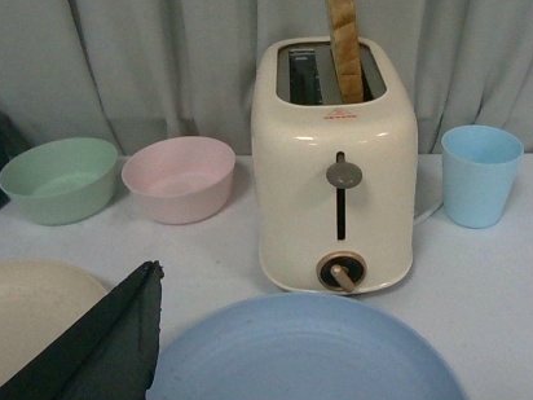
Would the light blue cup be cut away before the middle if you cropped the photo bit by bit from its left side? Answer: No
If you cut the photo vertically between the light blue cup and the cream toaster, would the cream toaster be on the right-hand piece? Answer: No
